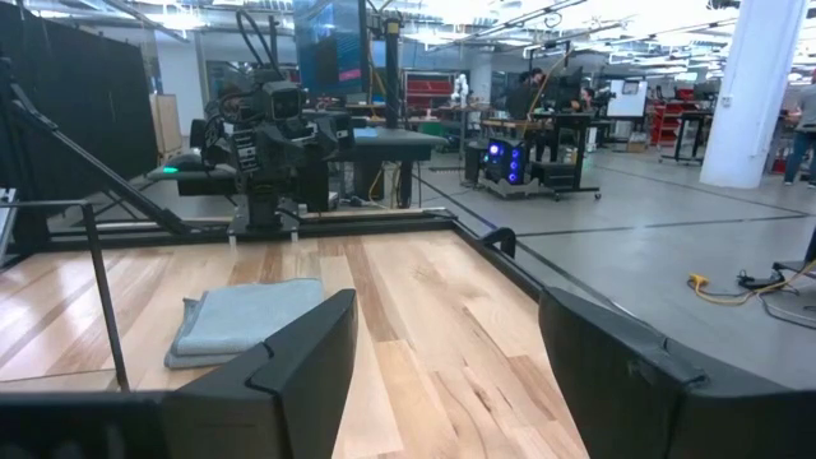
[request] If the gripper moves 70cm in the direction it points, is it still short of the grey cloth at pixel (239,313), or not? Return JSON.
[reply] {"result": false}
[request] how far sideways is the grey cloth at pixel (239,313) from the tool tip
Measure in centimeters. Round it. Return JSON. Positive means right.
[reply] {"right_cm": -20}
